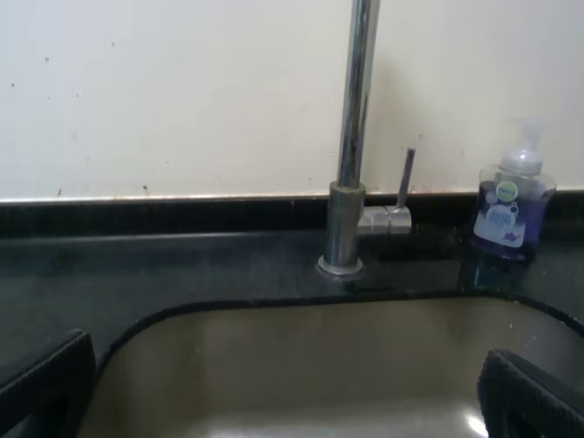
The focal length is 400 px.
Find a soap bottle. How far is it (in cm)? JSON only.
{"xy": [516, 192], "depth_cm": 45.1}
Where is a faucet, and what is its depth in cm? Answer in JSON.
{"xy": [352, 219], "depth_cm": 40.9}
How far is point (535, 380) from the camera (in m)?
0.08
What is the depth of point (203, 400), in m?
0.39
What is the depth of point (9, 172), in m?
0.45
